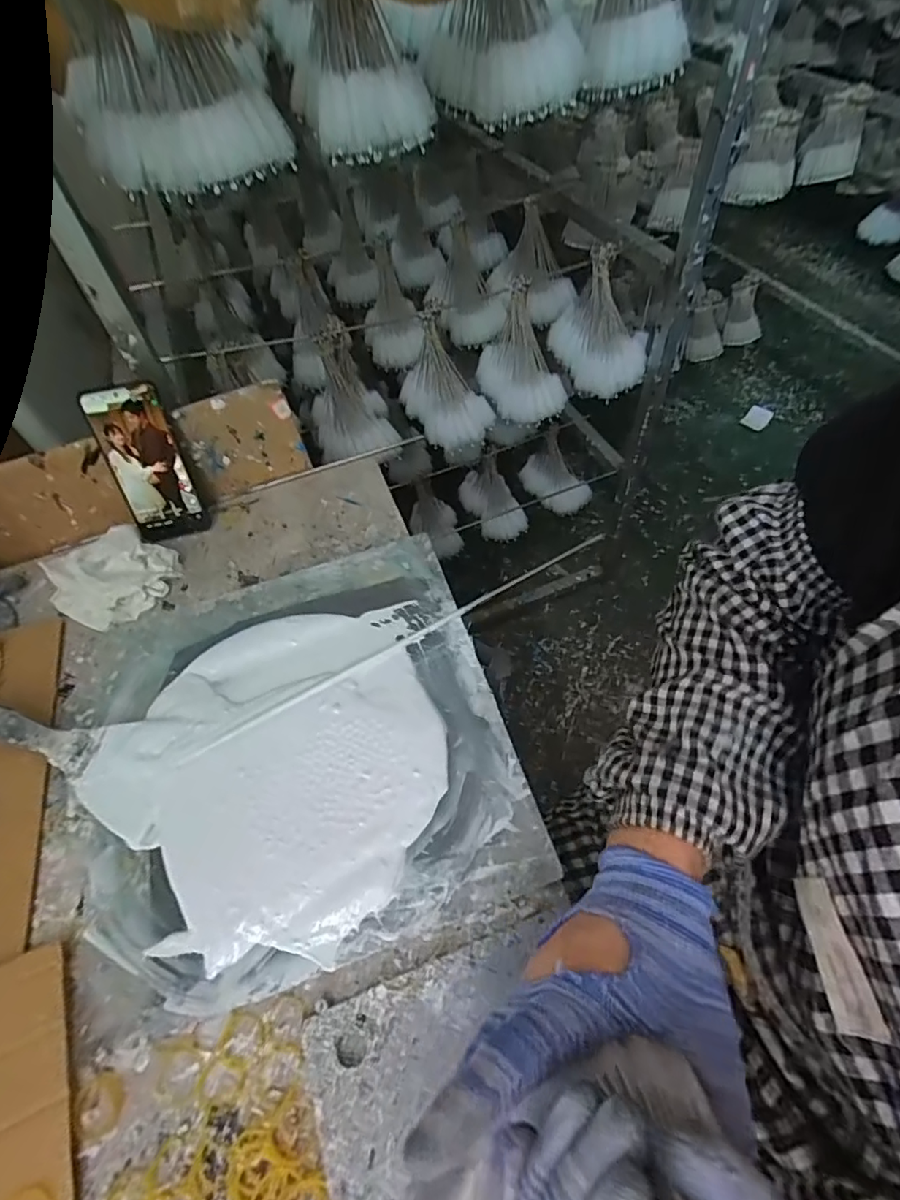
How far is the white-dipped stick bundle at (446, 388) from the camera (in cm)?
87.7
